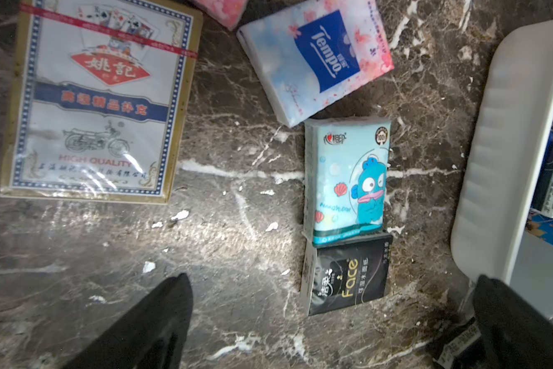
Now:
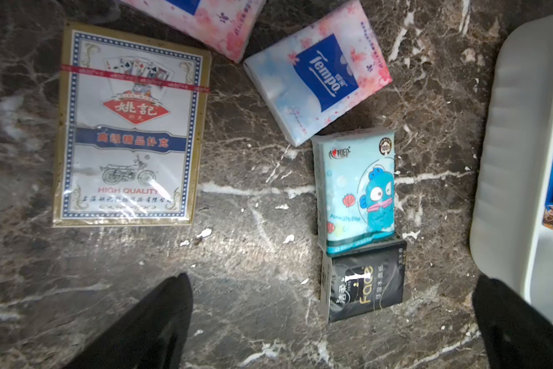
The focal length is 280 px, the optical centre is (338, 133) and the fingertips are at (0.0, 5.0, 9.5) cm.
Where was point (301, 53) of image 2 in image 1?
[303, 27]
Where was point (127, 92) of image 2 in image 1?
[101, 46]
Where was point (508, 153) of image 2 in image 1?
[497, 154]
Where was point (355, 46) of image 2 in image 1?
[359, 26]
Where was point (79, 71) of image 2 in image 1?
[44, 15]
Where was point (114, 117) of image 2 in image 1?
[83, 74]
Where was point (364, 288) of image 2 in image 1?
[347, 281]
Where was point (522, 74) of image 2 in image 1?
[517, 77]
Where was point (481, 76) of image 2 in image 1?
[475, 75]
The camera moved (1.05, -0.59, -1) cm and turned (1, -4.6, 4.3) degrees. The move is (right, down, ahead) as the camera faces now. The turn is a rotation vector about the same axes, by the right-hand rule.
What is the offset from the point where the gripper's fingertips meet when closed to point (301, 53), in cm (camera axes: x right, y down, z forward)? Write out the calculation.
In image 1: (303, 27)
Lens distortion: small
Corrected for the turn = (303, 27) rotated by (-1, 4.6, -4.3) degrees = (318, 35)
Parallax in y = 35 - 53 = -18 px
Pixels from centre = 35 - 133 = -98 px
Depth = (focal length * move down - pixels from centre * move ahead) / parallax = (280 * (-0.59) - (-98) * (-1)) / (-18) = (-165.2 - 98) / (-18) = -263.2 / (-18) = 14.6 cm
Right of the camera ≈ -1.9 cm
Down from the camera ≈ -3.9 cm
From the fingertips = (right, down, depth) - fingertips = (-1.9, -3.9, 14.6) - (0.0, 5.0, 9.5) = (-1.9, -8.9, 5.1) cm
Between the fingers? no
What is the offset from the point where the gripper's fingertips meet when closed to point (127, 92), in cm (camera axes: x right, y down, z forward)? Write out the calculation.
In image 1: (101, 46)
Lens distortion: small, but non-square pixels can throw off triangulation
Depth ≈ 13.2 cm
Right of the camera = (x - centre x) * depth / focal length = (127 - 338) * 13.2 / 280 = -9.9 cm
Down from the camera = (y - centre y) * depth / focal length = (92 - 133) * 13.2 / 280 = -1.9 cm
From the fingertips = (right, down, depth) - fingertips = (-9.9, -1.9, 13.2) - (0.0, 5.0, 9.5) = (-9.9, -6.9, 3.7) cm
Between the fingers? no
